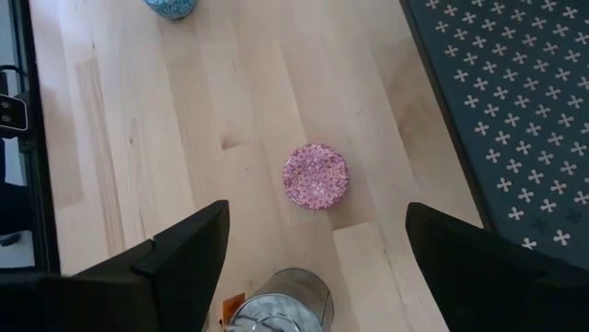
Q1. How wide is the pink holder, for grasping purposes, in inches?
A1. Close to 2.4in.

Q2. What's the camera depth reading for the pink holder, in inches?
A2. About 10.8in.

